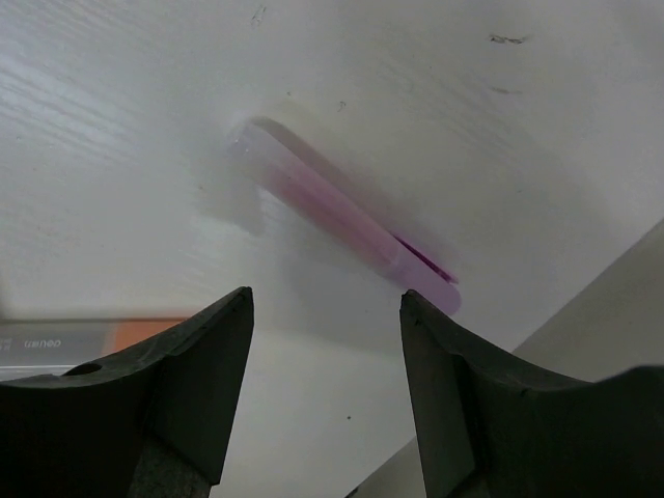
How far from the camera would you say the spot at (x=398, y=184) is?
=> approximately 0.160 metres
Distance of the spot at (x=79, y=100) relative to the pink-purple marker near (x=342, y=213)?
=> approximately 0.097 metres
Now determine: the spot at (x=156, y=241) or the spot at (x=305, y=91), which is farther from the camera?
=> the spot at (x=156, y=241)
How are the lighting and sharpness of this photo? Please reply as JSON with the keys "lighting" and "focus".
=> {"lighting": "dim", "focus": "slightly soft"}
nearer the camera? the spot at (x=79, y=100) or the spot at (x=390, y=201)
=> the spot at (x=79, y=100)
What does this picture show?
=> A robot gripper's two dark fingers reach over a scuffed white surface where a capped marker lies, with part of a grey and orange object at the left edge.
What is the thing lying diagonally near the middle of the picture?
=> A pink-purple marker
